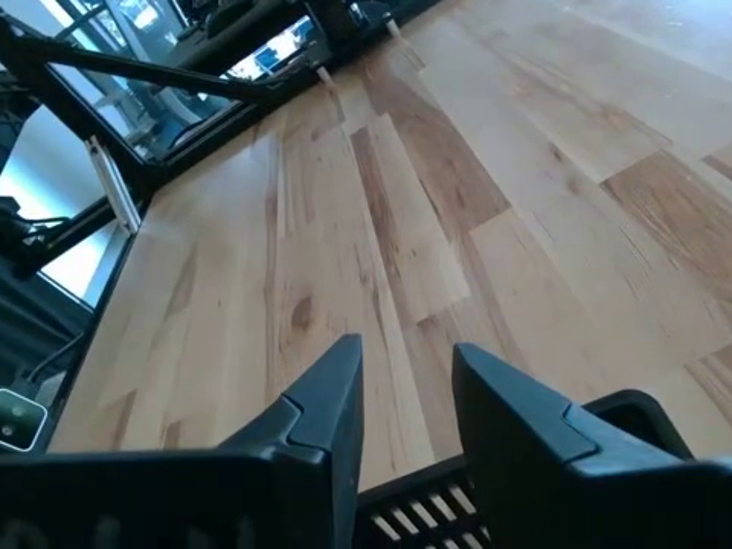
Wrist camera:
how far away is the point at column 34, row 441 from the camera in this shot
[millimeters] 392
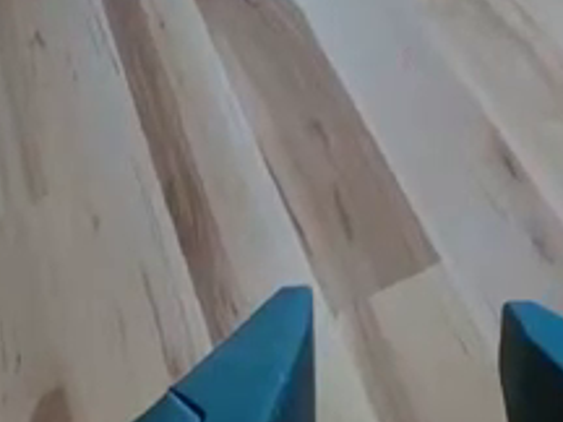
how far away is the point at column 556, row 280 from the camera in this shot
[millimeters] 283
